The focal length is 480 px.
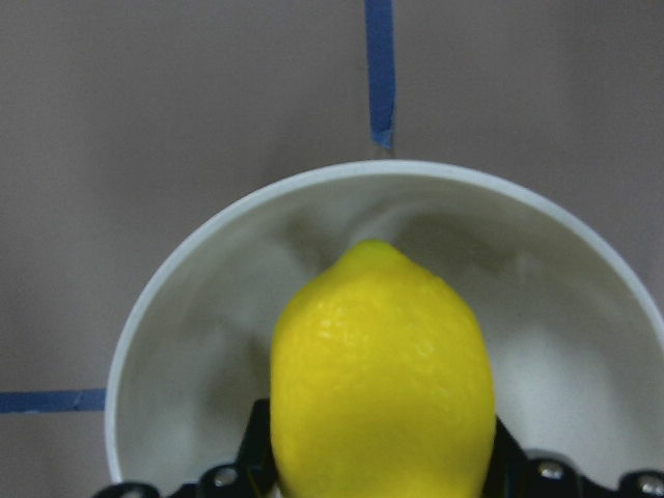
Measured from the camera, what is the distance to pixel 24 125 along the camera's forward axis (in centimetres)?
18.9

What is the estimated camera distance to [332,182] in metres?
0.12

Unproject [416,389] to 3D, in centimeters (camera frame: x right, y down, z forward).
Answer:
(2.3, 3.8, 13.3)

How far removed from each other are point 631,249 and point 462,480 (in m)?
0.11

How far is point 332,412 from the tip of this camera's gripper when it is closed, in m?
0.03

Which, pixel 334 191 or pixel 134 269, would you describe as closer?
pixel 334 191

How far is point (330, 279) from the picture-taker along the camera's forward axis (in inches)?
5.88

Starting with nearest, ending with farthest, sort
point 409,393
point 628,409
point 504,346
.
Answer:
point 409,393 → point 628,409 → point 504,346

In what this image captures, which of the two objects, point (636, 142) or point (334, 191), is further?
point (636, 142)

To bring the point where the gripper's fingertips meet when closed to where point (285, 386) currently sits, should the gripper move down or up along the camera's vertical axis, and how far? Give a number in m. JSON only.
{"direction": "up", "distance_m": 0.018}

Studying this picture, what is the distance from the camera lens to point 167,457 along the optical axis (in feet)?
0.51

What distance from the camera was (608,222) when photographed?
180mm

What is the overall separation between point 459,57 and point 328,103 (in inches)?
1.94

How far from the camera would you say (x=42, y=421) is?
215mm

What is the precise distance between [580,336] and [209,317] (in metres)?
0.13

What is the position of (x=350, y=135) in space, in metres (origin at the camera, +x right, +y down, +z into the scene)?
(0.006, -0.043, 0.180)

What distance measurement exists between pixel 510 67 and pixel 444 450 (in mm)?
130

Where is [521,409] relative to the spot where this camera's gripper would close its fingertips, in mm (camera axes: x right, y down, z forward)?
(62, 5, 30)

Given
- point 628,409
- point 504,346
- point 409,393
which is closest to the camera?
point 409,393

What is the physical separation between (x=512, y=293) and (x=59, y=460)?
21.1cm

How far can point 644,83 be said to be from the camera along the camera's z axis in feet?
0.56

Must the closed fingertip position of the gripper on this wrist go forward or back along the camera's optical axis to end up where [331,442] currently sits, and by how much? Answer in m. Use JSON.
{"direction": "back", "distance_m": 0.027}

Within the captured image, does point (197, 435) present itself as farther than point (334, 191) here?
Yes

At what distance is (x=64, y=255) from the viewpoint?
19.9cm

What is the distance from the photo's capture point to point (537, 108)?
0.568 ft

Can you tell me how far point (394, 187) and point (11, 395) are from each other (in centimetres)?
19.3

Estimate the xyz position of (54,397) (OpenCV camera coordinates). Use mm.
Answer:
(-123, 65, 212)
